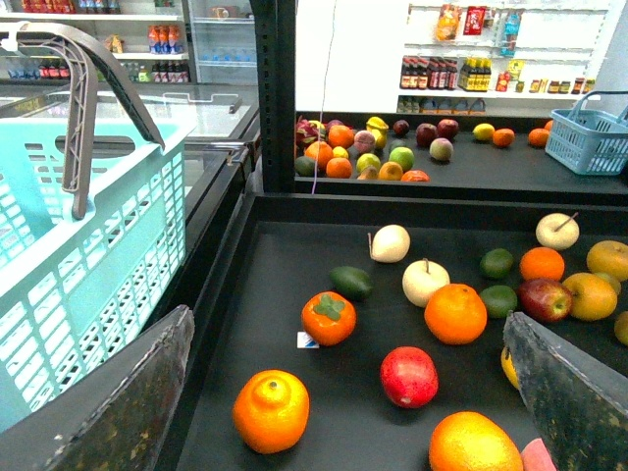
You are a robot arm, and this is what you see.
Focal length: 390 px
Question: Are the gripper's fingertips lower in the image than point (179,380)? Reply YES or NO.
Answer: NO.

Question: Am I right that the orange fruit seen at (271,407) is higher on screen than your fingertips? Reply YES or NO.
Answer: NO.

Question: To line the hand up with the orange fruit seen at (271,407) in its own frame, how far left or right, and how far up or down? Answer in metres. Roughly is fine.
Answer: 0.06 metres left; 0.32 metres down.

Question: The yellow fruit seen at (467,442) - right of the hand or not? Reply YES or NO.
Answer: YES.

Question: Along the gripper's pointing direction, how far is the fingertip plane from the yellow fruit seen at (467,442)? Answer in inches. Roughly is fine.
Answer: 7 inches.

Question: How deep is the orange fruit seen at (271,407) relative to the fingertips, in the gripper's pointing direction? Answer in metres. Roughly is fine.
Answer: 0.22 metres.

